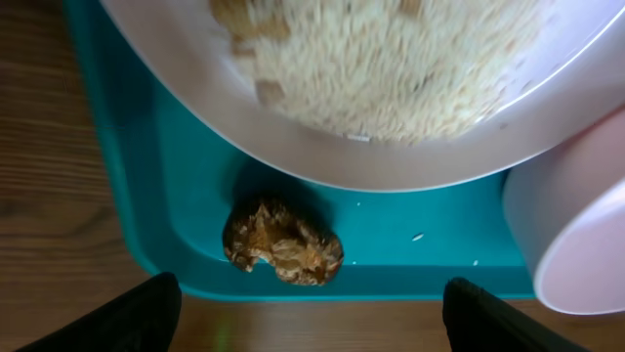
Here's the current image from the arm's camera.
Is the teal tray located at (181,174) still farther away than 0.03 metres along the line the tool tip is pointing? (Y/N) Y
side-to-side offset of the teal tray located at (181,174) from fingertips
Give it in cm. 6 centimetres to the left
